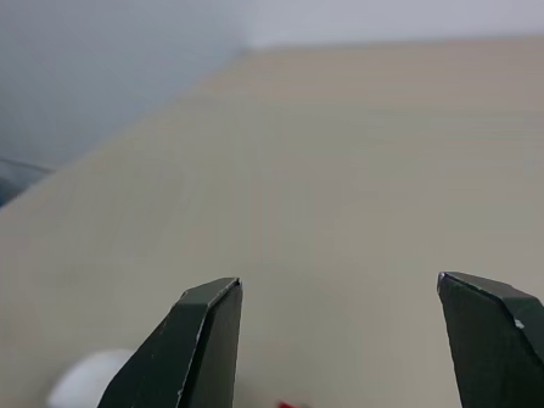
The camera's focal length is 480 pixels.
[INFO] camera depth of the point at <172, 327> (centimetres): 7.4
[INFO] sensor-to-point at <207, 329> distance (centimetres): 7.3
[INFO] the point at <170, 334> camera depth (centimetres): 7.2
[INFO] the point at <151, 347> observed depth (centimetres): 7.0
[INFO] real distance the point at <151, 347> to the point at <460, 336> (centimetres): 5.7
